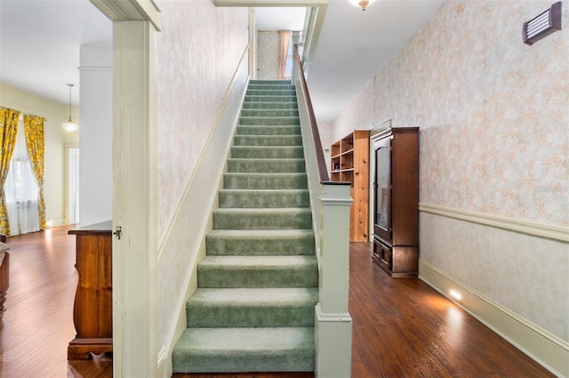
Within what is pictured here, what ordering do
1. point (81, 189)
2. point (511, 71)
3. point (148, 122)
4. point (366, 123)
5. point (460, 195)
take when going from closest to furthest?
point (148, 122), point (511, 71), point (460, 195), point (81, 189), point (366, 123)

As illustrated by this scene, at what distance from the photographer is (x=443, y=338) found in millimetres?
2053

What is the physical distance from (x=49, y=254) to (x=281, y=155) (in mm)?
4045

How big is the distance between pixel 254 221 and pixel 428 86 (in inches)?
99.3

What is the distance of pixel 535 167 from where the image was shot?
184 cm

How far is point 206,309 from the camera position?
189 cm

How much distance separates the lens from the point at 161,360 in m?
1.56

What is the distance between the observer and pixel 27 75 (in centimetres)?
516

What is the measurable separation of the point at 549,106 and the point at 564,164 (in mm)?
380

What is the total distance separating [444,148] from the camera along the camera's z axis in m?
2.89

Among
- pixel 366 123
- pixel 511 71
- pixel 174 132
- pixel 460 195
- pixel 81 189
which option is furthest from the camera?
pixel 366 123

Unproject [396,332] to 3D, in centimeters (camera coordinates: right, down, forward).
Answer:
(86, 110, 212)

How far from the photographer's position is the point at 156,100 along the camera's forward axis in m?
1.46

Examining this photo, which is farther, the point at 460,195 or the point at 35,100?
the point at 35,100

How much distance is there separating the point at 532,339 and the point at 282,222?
6.45ft

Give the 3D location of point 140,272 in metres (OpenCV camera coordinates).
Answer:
(-0.74, 0.43, 1.42)

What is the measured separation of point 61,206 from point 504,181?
30.1 feet

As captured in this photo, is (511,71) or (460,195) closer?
(511,71)

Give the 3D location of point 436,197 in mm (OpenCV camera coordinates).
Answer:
(1660, 97, 3010)

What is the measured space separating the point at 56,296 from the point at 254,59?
21.1ft

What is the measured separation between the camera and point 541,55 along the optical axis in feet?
5.92

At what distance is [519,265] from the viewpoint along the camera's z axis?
6.51 feet

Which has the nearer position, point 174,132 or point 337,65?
point 174,132
